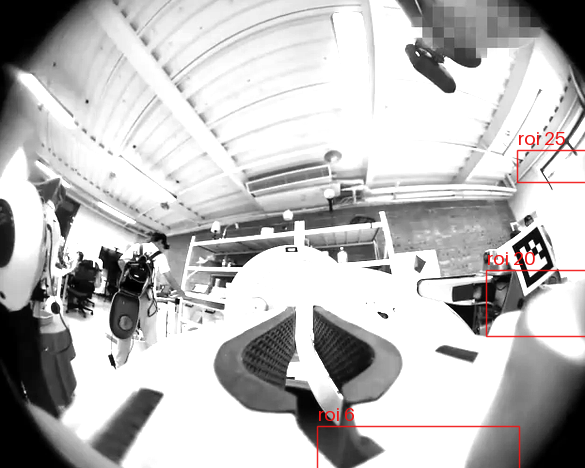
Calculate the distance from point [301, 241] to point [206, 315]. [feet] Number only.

5.2

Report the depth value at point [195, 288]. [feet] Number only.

6.9

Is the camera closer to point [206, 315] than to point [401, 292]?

nope

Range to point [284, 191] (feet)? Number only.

6.8

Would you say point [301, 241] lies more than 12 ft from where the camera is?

nope

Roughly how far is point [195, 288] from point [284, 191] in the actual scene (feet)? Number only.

7.2

